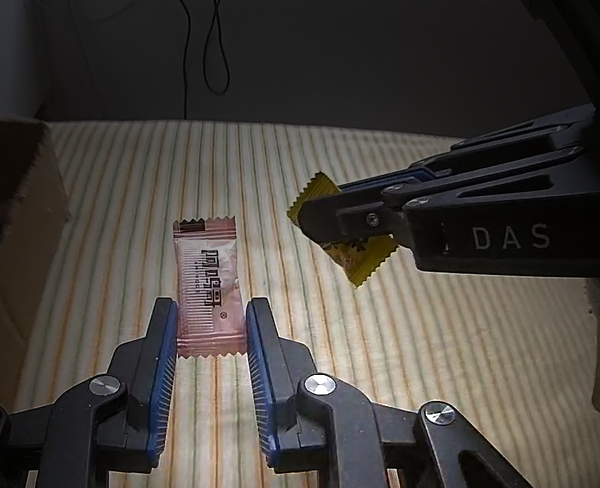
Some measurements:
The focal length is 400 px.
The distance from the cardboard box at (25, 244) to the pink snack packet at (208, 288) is 9 cm.
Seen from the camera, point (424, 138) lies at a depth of 34 cm.
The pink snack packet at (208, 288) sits 12 cm from the camera.
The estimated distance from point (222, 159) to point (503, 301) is 22 cm.
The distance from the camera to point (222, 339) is 11 cm.
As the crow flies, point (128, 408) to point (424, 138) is 33 cm.
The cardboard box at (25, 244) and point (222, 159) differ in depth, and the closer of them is the cardboard box at (25, 244).
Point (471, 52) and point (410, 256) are 55 cm apart.
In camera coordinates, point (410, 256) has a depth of 25 cm.
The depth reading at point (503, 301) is 24 cm.
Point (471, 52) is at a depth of 60 cm.
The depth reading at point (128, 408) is 7 cm.
